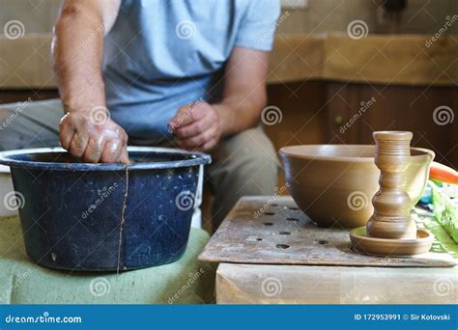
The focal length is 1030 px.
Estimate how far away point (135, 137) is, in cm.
212.7
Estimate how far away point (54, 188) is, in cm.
145.9
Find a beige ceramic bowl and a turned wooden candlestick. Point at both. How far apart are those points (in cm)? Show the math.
Beige ceramic bowl: pixel (343, 181), depth ≈ 152.1 cm
Turned wooden candlestick: pixel (391, 188), depth ≈ 142.0 cm
Offset across the image ≈ 5.6 cm
Depth offset = 152.1 - 142.0 = 10.1 cm
Total distance = √(offset across the image² + depth offset²) = √(5.6² + 10.1²) = 11.5 cm
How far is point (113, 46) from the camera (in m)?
2.148
